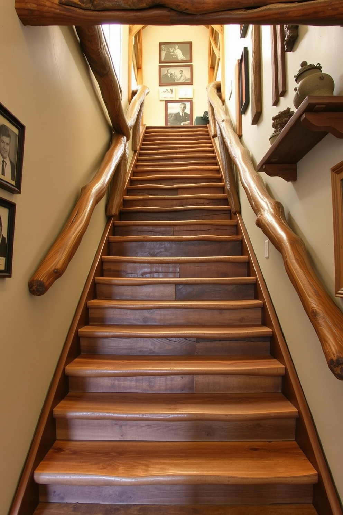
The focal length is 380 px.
[request] In terms of distance to the camera, which is greater: the wooden stair tread near x=174, y=463 or the framed photograph near x=243, y=81?
[reply] The framed photograph is more distant.
[request] How long is the framed photograph near x=243, y=81 at its longest point? Measure in meters.
[reply] About 0.47 meters.
[request] Looking at this picture, how long is the wooden stair tread near x=174, y=463? Measure in meters.
[reply] My estimate is 0.99 meters.
[request] So how far away from us is the wooden stair riser near x=181, y=494 in this picture? Measure in meters.
[reply] Around 1.38 meters.
